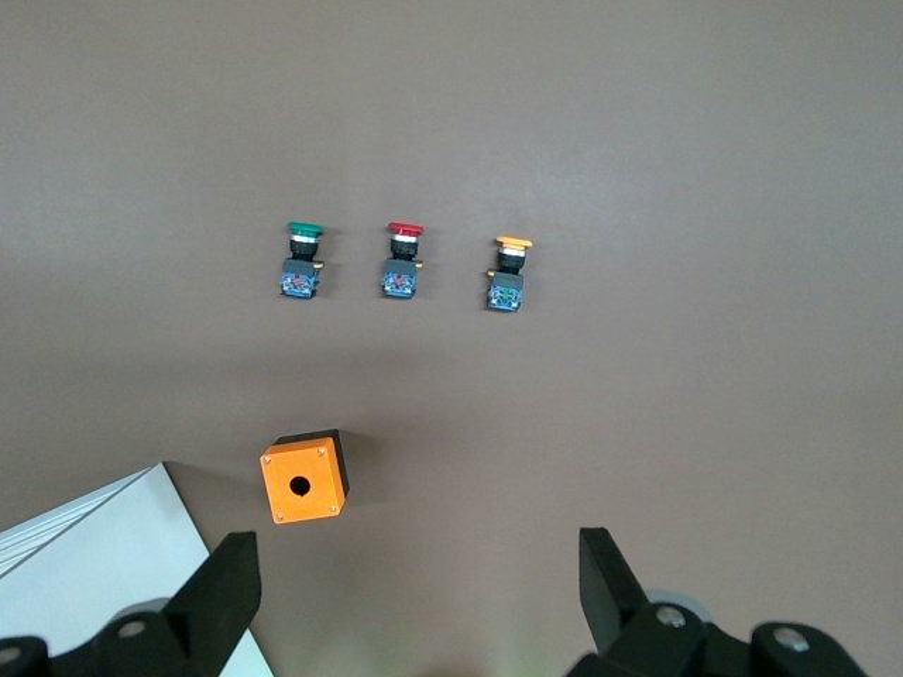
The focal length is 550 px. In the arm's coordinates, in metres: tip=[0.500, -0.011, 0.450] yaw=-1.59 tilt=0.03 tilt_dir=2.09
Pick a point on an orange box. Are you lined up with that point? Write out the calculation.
Orange box: pixel (305, 478)
Where the gripper would land: (450, 341)
Offset right in the image ≈ -0.154 m
Offset up in the image ≈ -0.138 m
Image right, in the arm's axes = (cos(yaw), sin(yaw)) = (cos(-1.59), sin(-1.59)) = (-0.019, -1.000)
Image up, in the arm's axes = (-sin(yaw), cos(yaw)) = (1.000, -0.019)
Move = offset right · image right + offset up · image up = -0.154 · (-0.019, -1.000) + (-0.138) · (1.000, -0.019) = (-0.135, 0.157) m
Target = tip + move = (0.500, -0.011) + (-0.135, 0.157) = (0.365, 0.146) m
Length of the move = √((-0.135)² + 0.157²) = 0.207 m
Lined up (within 0.02 m)? 0.207 ≥ 0.02, so no
